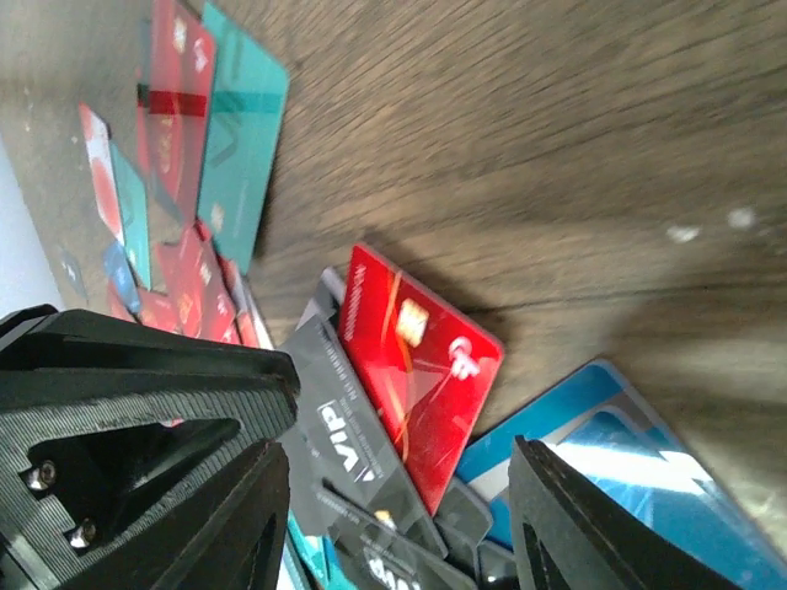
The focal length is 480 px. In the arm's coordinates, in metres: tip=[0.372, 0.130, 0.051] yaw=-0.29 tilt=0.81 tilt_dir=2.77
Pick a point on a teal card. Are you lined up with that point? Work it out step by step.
Teal card: pixel (250, 86)
Where the gripper would land if lowered straight down: (507, 395)
Gap right in the picture: about -0.105 m
Gap up in the picture: about 0.073 m
Picture right, in the arm's axes = (cos(yaw), sin(yaw)) = (cos(-0.29), sin(-0.29)) = (0.958, -0.286)
Picture up, in the arm's axes = (-sin(yaw), cos(yaw)) = (0.286, 0.958)
Move = gap right * picture right + gap up * picture up = -0.105 * (0.958, -0.286) + 0.073 * (0.286, 0.958) = (-0.080, 0.100) m
Target = tip + move = (0.372, 0.130) + (-0.080, 0.100) = (0.292, 0.230) m
Length of the move = sqrt((-0.080)^2 + 0.100^2) = 0.128 m
Lined up (within 0.02 m)? 0.128 >= 0.02, so no
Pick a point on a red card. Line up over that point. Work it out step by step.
Red card: pixel (427, 365)
Where the gripper would land if lowered straight down: (507, 395)
Gap right in the picture: about -0.020 m
Gap up in the picture: about 0.002 m
Picture right, in the arm's axes = (cos(yaw), sin(yaw)) = (cos(-0.29), sin(-0.29)) = (0.958, -0.286)
Picture up, in the arm's axes = (-sin(yaw), cos(yaw)) = (0.286, 0.958)
Move = gap right * picture right + gap up * picture up = -0.020 * (0.958, -0.286) + 0.002 * (0.286, 0.958) = (-0.019, 0.008) m
Target = tip + move = (0.372, 0.130) + (-0.019, 0.008) = (0.353, 0.138) m
Length of the move = sqrt((-0.019)^2 + 0.008^2) = 0.021 m
Lined up before moving (within 0.02 m)? 0.021 >= 0.02, so no
